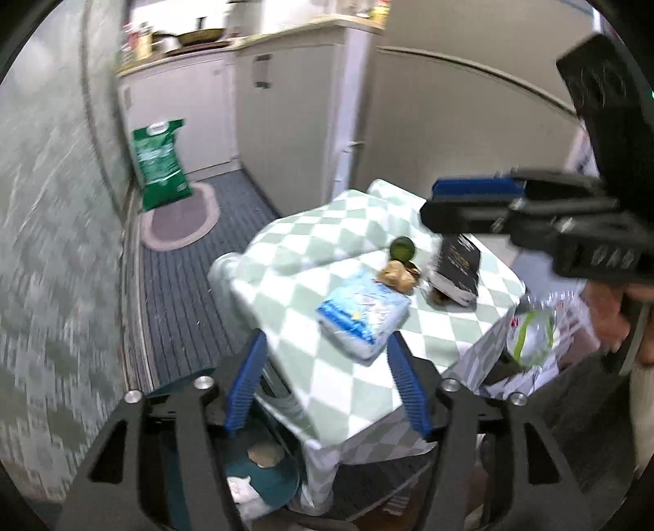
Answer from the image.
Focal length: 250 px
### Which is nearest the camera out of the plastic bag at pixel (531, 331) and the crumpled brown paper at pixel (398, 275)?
The crumpled brown paper.

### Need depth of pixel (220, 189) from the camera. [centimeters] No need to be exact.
Approx. 115 cm.

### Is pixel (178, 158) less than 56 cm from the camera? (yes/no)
No.

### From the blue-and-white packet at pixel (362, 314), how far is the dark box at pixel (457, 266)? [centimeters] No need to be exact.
Approx. 12 cm.

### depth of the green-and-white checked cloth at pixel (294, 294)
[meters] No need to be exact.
Approx. 0.22 m.

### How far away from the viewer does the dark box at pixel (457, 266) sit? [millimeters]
Approx. 223 mm.

